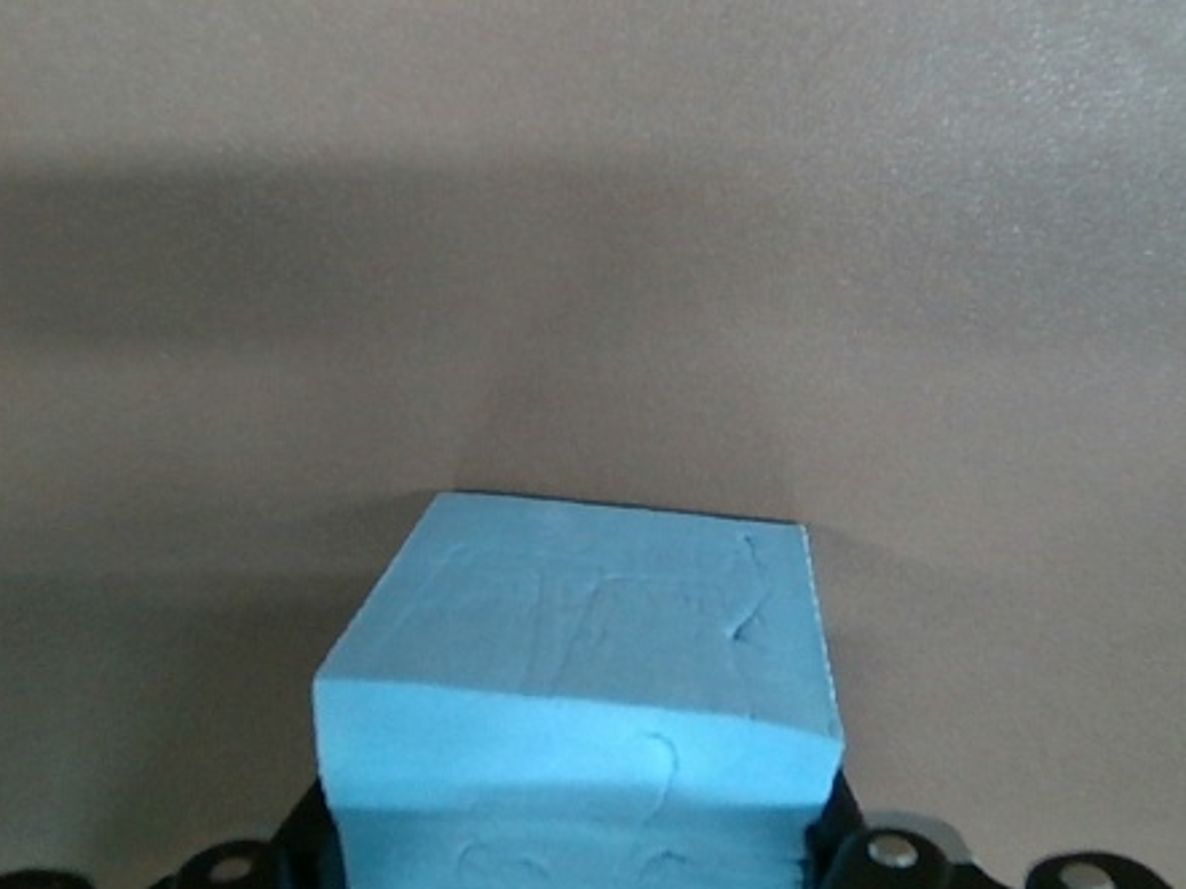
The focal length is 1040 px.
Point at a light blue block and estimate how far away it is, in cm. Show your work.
Location: (582, 726)
Endpoints: (319, 755), (839, 755)
Apparent span = 839 - 319 = 520 px
Real span ≈ 5.9 cm
Depth = focal length × real span / apparent span = 1040 × 5.9 / 520 = 11.8 cm
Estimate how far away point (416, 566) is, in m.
0.142
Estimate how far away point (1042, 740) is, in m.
0.179
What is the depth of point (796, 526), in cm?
17.2
